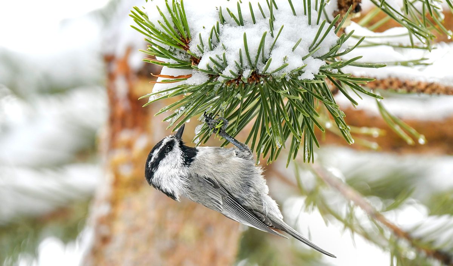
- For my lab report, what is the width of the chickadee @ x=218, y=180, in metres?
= 0.039
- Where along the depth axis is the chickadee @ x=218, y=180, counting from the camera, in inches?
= 10.4
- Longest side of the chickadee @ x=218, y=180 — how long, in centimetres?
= 11.6
